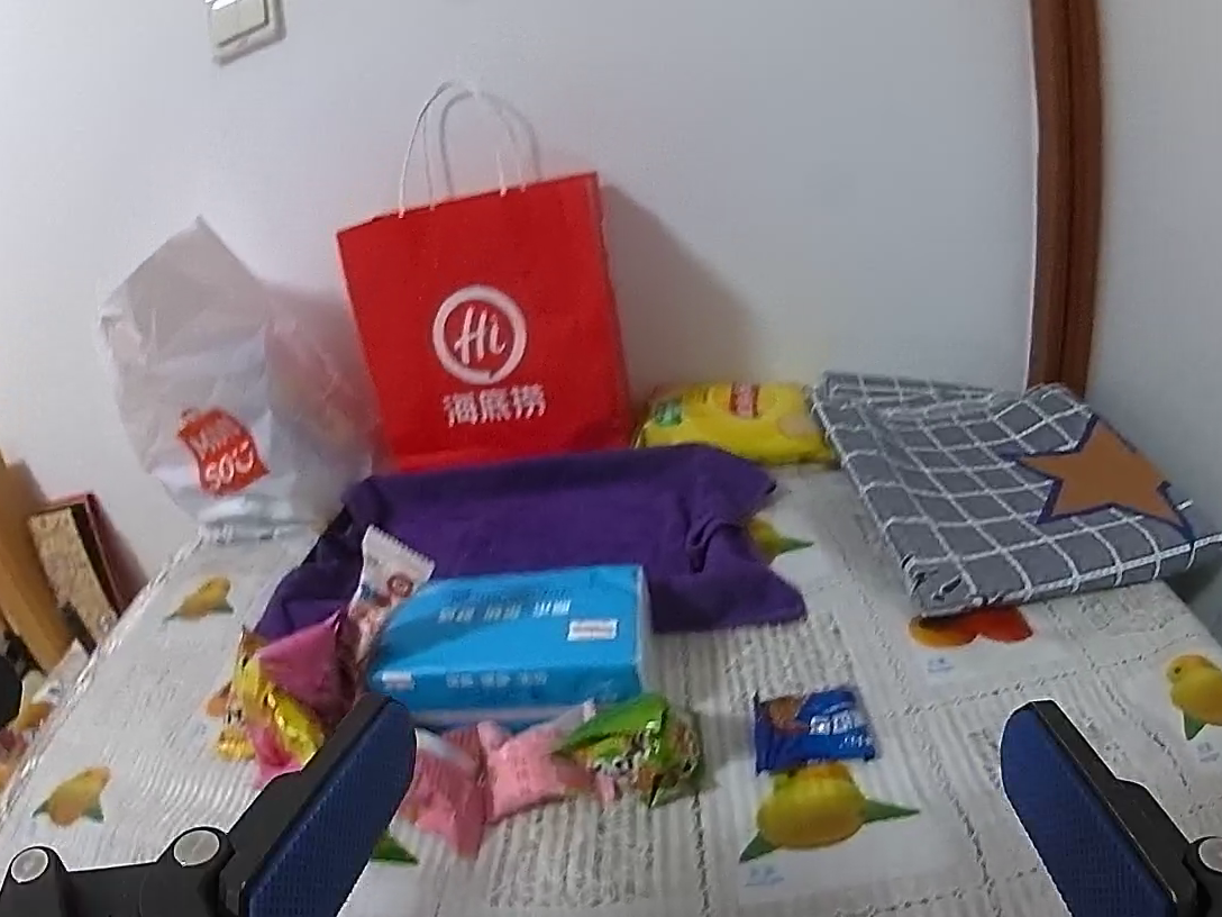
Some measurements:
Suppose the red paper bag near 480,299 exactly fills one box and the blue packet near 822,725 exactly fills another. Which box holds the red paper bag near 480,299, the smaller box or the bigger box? the bigger box
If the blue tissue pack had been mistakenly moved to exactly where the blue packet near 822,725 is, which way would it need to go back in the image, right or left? left
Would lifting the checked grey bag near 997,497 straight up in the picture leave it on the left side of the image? no
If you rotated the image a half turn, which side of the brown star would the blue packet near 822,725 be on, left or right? right
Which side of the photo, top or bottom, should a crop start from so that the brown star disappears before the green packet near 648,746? top
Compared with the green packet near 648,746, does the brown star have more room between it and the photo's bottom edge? yes
